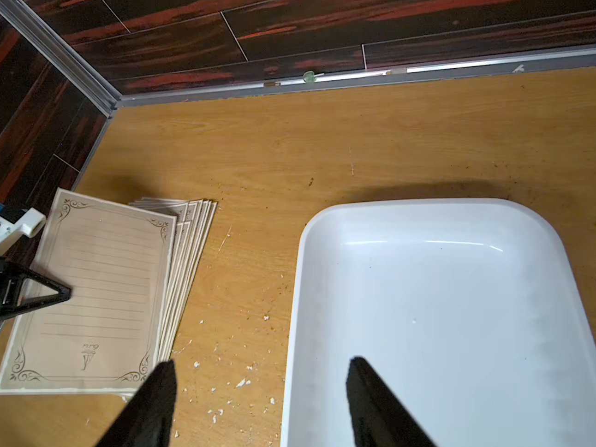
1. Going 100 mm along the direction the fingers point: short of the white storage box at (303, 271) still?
yep
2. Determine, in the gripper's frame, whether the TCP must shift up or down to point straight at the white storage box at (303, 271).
down
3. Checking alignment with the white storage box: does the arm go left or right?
right
